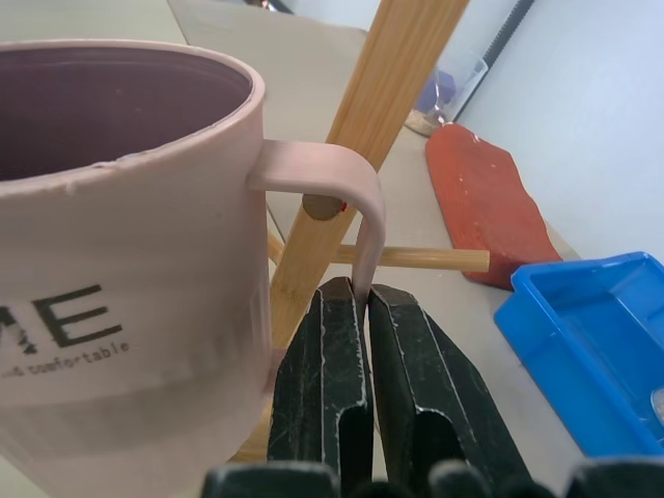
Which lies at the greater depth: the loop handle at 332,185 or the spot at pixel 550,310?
the spot at pixel 550,310

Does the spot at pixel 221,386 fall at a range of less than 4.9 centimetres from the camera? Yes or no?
no

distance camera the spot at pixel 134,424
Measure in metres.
around 0.091 metres

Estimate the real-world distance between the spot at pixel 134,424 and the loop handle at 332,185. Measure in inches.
around 2.7 inches

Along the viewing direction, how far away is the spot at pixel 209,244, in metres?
around 0.076 metres

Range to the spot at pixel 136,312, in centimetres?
around 7.0 centimetres

